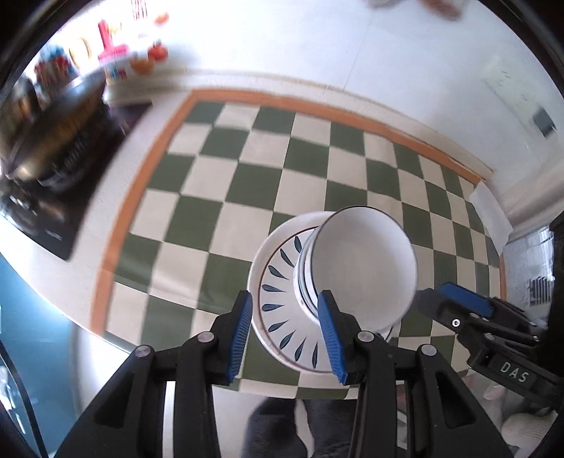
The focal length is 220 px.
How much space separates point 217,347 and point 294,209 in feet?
0.870

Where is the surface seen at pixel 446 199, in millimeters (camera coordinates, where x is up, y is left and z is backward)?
(85, -366, -380)

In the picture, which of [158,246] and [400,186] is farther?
[400,186]

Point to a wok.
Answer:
[52,134]

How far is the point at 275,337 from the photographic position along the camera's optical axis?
0.227m

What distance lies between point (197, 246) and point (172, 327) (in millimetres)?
118

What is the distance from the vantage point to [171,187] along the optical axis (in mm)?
309

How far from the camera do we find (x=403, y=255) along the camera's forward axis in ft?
0.599

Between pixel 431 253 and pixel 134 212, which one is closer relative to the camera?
pixel 134 212

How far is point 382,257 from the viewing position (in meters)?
0.187

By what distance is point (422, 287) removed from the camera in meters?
0.305

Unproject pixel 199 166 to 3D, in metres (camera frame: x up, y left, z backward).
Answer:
(0.118, 0.139, -0.327)

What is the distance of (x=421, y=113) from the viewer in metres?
0.373

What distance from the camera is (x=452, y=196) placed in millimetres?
388

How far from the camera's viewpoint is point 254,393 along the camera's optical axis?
0.753ft

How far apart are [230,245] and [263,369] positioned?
17.4 centimetres

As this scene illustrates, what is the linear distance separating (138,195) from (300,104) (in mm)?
375

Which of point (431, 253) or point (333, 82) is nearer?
point (431, 253)
